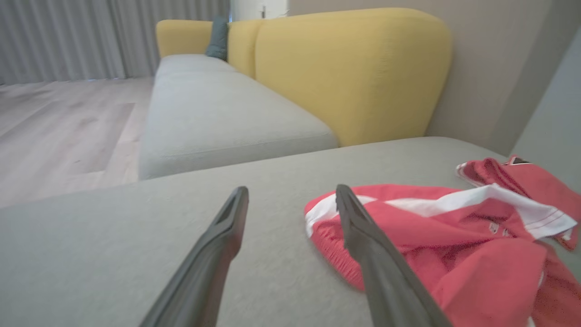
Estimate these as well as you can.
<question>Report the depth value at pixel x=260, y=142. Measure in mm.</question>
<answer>595 mm.</answer>
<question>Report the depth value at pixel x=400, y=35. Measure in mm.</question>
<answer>558 mm.</answer>
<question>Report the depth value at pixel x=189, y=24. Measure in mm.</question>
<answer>2254 mm.</answer>
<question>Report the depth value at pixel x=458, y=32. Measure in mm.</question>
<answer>656 mm.</answer>
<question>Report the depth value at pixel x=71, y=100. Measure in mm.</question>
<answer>1950 mm.</answer>
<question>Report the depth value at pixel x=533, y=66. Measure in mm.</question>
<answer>561 mm.</answer>
